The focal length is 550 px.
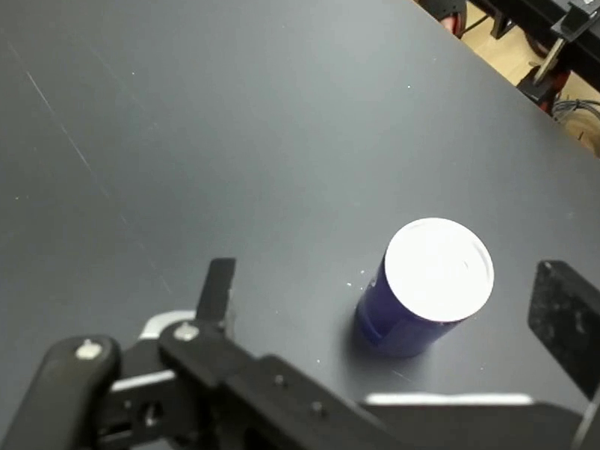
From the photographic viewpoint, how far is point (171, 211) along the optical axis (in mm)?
387

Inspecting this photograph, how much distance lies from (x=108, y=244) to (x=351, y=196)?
0.571 ft

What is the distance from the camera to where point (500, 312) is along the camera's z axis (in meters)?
0.369

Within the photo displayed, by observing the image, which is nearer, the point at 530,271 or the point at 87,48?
the point at 530,271

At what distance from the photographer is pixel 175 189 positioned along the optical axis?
0.394 metres

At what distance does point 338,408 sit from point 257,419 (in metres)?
0.013

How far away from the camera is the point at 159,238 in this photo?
14.90 inches

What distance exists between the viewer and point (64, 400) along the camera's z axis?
93mm

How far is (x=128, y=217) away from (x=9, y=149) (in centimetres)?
10.9

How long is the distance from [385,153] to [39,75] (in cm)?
27.8

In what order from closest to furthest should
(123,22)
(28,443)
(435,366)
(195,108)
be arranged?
1. (28,443)
2. (435,366)
3. (195,108)
4. (123,22)

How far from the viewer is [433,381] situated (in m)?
0.350

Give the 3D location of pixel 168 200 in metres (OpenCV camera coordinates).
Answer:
(-0.094, -0.017, 0.390)

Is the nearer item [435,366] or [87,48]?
[435,366]

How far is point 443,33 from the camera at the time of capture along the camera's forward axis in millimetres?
458

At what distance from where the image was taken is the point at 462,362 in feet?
1.165

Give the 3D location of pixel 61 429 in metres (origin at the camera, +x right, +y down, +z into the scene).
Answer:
(-0.038, 0.032, 0.086)

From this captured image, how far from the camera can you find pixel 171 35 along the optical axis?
17.62 inches

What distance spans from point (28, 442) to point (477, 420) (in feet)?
0.236

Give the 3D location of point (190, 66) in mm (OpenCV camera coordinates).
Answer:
(-88, -127, 435)

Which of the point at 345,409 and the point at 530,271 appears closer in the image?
the point at 345,409

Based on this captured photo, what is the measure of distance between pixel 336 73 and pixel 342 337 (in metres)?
0.210

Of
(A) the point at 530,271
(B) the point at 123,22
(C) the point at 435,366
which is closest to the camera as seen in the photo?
(C) the point at 435,366
